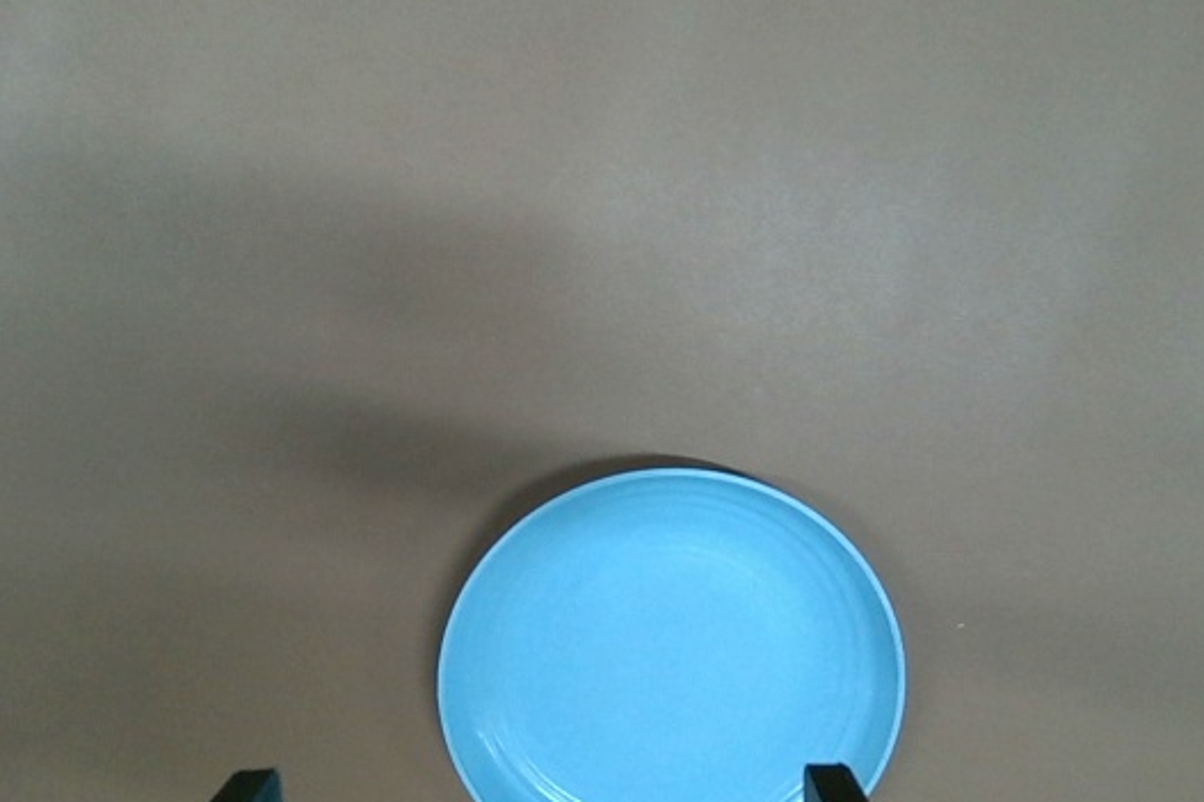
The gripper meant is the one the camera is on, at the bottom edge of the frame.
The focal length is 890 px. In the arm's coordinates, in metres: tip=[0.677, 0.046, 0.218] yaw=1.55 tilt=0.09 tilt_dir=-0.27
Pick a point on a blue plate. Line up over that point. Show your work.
Blue plate: pixel (672, 636)
Going straight down, the gripper lands at: (583, 502)
Gap right in the image ≈ 0.037 m
Gap up in the image ≈ -0.065 m
Image right, in the arm's axes = (cos(yaw), sin(yaw)) = (cos(1.55), sin(1.55)) = (0.021, 1.000)
Image up, in the arm's axes = (-sin(yaw), cos(yaw)) = (-1.000, 0.021)
Move = gap right × image right + gap up × image up = 0.037 × (0.021, 1.000) + (-0.065) × (-1.000, 0.021) = (0.066, 0.036) m
Target = tip + move = (0.677, 0.046) + (0.066, 0.036) = (0.743, 0.082) m
Distance to move = √(0.066² + 0.036²) = 0.075 m
Lined up to begin with (within 0.02 m)? 0.075 ≥ 0.02, so no
